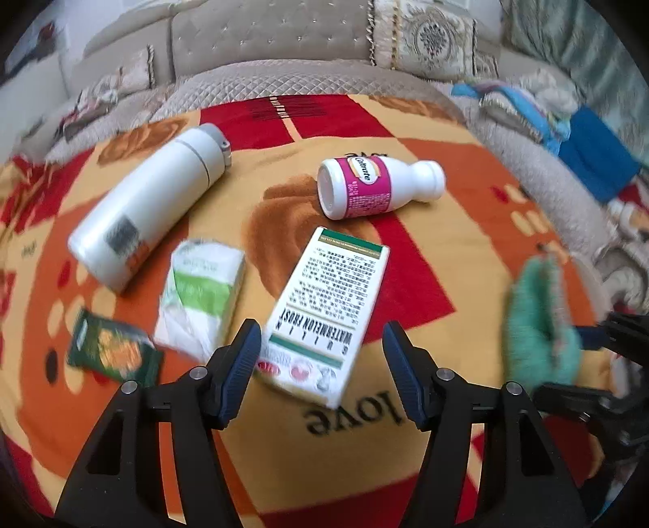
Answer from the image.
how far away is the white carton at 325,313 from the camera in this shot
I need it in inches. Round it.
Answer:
5 inches.
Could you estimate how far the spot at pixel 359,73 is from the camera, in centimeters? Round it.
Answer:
83 centimeters.
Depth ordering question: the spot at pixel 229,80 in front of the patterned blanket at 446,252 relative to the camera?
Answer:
No.
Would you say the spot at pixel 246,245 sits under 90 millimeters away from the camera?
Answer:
No.
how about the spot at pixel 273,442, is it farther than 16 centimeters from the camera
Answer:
No.
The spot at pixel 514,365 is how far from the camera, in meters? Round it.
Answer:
0.13 meters.
